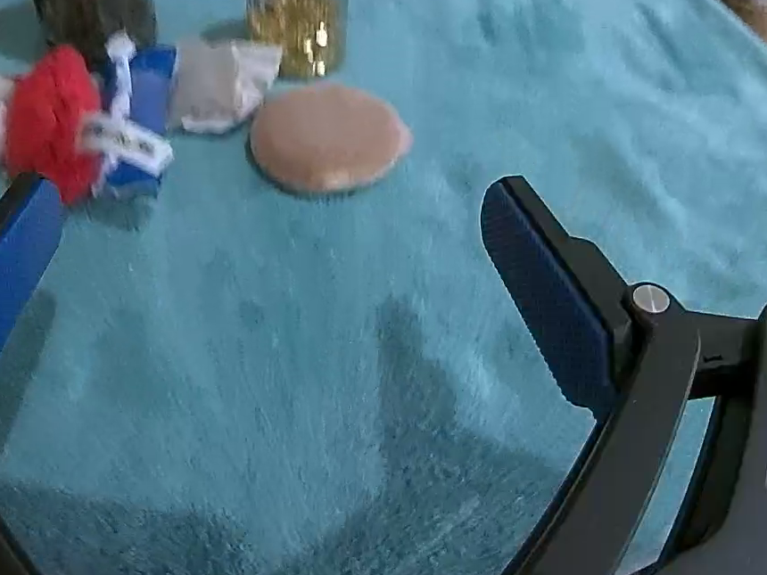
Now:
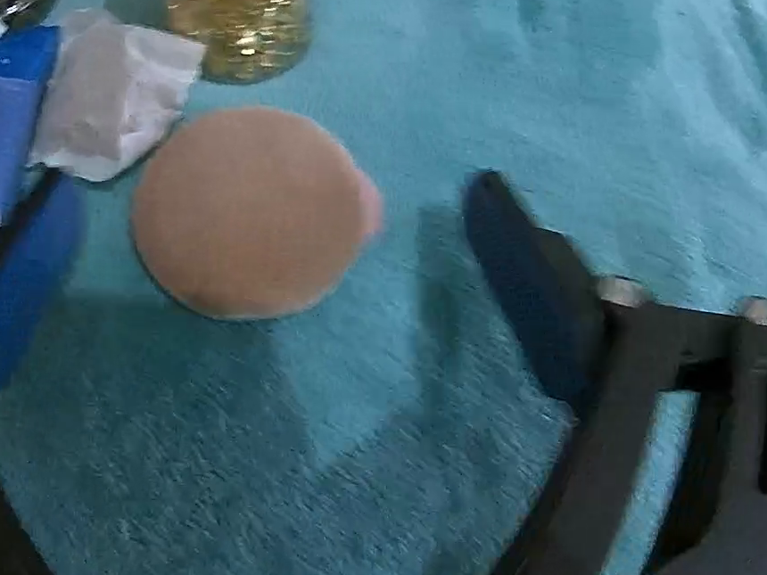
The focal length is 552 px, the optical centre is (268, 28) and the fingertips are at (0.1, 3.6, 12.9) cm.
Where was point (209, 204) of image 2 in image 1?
[304, 128]
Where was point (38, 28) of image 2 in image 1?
[156, 50]
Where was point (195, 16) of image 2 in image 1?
[273, 35]
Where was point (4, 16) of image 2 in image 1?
[133, 39]
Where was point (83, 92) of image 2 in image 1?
[202, 80]
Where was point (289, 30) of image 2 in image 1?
[333, 46]
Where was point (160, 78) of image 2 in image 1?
[255, 71]
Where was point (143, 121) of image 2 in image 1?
[247, 96]
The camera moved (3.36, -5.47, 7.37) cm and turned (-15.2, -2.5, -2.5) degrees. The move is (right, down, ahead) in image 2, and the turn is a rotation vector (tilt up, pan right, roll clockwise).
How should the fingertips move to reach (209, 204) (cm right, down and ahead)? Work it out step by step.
In image 1: (304, 128)
Lens distortion: small
With the camera's turn undone = (304, 128) rotated by (15.2, 2.5, 2.5) degrees = (327, -18)
Shift in y = -18 - 204 = -222 px
Pixels from centre = -18 - 28 = -46 px
Depth = (focal length · move down - pixels from centre · move ahead) / shift = (552 · (-5.47) - (-46) · 7.37) / (-222) = (-3019.44 - (-339.02)) / (-222) = -2680.42 / (-222) = 12.1 cm
Right of the camera = (x - centre x) · depth / focal length = (209 - 268) · 12.1 / 552 = -1.3 cm
Down from the camera = (y - centre y) · depth / focal length = (204 - 28) · 12.1 / 552 = 3.9 cm
Offset = (right, down, depth) - fingertips = (-1.3, 3.9, 12.1) - (0.1, 3.6, 12.9) = (-1.4, 0.3, -0.8) cm
Between the fingers? yes
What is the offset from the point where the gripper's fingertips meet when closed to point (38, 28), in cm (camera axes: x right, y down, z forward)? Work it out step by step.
In image 1: (156, 50)
Lens distortion: too large to triangulate
Estimated depth ≈ 15.4 cm
Right of the camera ≈ -6.8 cm
Down from the camera ≈ 0.0 cm
Offset = (right, down, depth) - fingertips = (-6.8, 0.0, 15.4) - (0.1, 3.6, 12.9) = (-6.9, -3.6, 2.5) cm
Between the fingers? no
